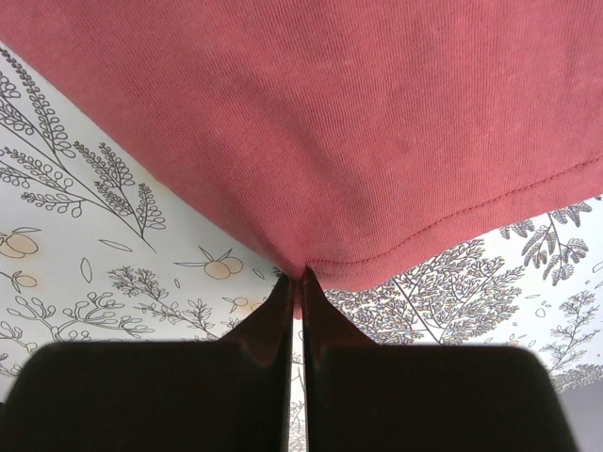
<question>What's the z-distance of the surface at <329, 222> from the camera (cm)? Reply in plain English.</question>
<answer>It's about 13.1 centimetres away.</answer>
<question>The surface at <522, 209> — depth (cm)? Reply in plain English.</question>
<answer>About 13.7 centimetres.</answer>
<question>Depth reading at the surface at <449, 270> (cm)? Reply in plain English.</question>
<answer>It's roughly 16.1 centimetres from the lens.</answer>
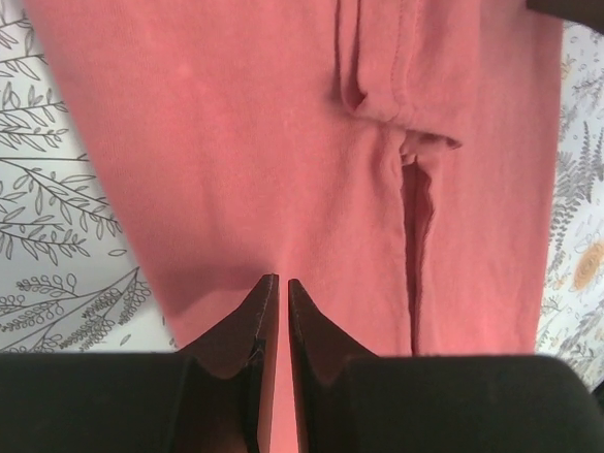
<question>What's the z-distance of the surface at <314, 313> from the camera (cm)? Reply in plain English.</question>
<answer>It's about 10.4 centimetres away.</answer>
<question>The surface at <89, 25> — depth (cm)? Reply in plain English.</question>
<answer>About 11.0 centimetres.</answer>
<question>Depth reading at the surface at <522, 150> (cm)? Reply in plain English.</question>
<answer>It's roughly 24.0 centimetres from the lens.</answer>
